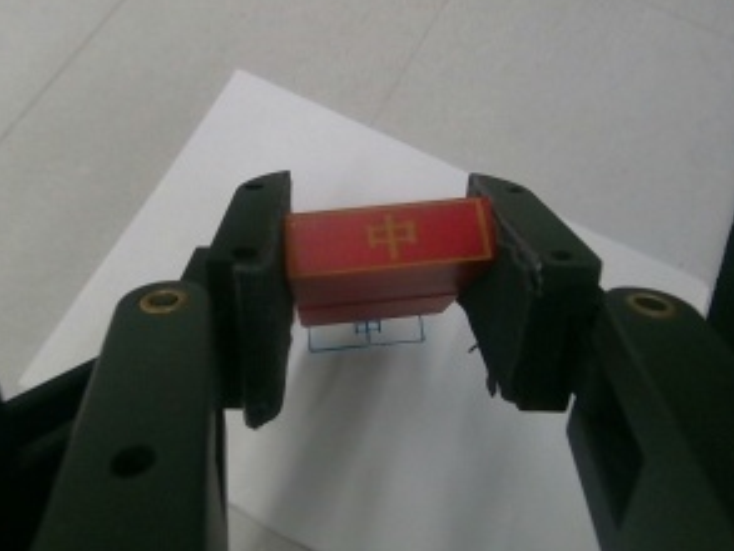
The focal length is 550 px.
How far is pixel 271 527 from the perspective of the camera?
0.125 metres

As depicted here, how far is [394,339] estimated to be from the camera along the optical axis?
0.468 ft

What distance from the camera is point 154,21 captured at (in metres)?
0.170

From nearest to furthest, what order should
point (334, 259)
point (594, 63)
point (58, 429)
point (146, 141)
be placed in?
point (58, 429) < point (334, 259) < point (146, 141) < point (594, 63)

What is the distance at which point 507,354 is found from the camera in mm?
89

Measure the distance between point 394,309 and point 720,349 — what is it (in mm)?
58

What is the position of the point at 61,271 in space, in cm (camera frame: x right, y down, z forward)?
(-8.1, -0.1, 14.0)

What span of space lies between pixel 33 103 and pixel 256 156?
0.069 m

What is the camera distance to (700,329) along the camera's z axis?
74 mm

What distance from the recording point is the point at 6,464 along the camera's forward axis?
0.192 ft

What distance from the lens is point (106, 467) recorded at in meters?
0.050

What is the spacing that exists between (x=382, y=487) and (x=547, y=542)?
0.133 feet

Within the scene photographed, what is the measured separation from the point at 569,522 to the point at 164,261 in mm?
121

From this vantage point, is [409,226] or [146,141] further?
[146,141]

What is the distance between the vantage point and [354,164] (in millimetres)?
159

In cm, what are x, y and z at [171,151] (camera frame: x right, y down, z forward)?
(-5.7, -3.6, 15.5)

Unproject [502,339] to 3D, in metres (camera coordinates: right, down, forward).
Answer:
(0.022, 0.011, 0.092)

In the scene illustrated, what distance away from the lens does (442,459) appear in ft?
0.439

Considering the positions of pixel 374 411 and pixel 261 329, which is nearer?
pixel 261 329

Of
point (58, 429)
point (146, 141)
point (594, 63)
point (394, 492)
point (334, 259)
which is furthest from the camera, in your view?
point (594, 63)

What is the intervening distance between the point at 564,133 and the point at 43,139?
0.156 m

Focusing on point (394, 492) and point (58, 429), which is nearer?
point (58, 429)

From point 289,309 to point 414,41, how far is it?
119 millimetres
